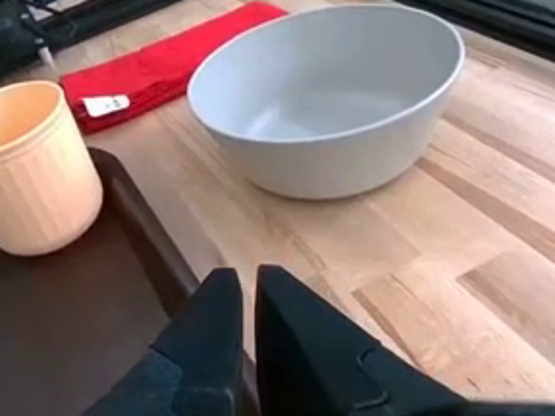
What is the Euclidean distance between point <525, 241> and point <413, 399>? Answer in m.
0.300 metres.

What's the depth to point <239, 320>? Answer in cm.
8.5 centimetres.

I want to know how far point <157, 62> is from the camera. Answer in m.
0.579 metres.

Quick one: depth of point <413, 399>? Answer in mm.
64 millimetres.

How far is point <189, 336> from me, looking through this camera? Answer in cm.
7.6 centimetres.

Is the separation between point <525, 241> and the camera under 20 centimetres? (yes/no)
No.

